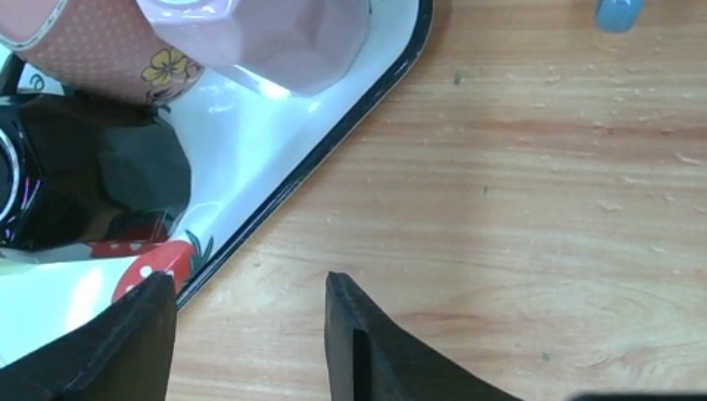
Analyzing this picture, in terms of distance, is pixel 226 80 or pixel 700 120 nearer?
pixel 700 120

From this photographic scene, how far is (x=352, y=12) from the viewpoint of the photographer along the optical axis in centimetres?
28.7

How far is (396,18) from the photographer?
307 millimetres

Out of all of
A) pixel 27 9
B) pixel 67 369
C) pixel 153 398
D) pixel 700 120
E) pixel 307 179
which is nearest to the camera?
pixel 67 369

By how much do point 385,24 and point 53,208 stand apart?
0.176 m

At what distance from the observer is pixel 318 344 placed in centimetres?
32.9

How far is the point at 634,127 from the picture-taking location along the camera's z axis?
29.5cm

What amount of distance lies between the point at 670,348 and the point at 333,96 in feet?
0.623

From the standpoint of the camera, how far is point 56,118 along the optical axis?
25.4cm

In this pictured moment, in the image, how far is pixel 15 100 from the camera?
9.75 inches

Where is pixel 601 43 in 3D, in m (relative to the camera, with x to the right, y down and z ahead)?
(0.109, -0.070, 0.297)

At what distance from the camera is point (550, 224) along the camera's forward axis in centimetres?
30.4

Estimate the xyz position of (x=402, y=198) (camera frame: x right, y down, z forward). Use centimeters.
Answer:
(2.3, -0.1, 31.8)

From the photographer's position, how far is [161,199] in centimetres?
31.5

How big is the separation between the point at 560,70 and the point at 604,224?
0.073 metres

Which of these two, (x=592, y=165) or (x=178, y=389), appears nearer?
(x=592, y=165)

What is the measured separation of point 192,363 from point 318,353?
0.074 m

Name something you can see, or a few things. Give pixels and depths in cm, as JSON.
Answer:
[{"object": "table", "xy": [613, 221], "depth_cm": 29.8}]
